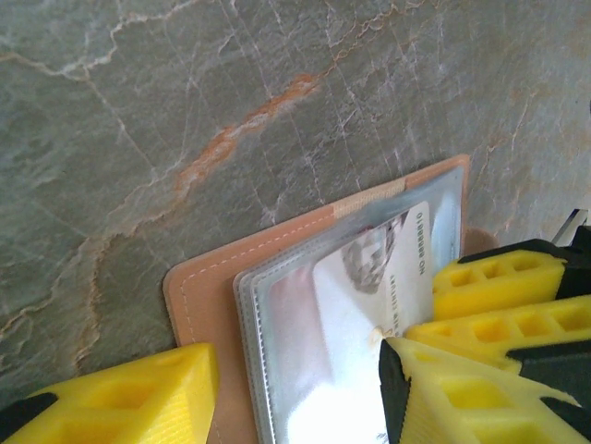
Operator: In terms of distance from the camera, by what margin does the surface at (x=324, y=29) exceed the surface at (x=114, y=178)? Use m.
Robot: around 0.033 meters
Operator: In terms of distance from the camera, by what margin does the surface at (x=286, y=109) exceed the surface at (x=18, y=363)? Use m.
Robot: around 0.035 meters
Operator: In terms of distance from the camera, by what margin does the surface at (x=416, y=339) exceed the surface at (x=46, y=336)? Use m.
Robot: around 0.062 meters
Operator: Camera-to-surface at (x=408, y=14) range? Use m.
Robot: around 0.135 meters
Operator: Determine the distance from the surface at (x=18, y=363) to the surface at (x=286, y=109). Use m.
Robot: around 0.083 meters
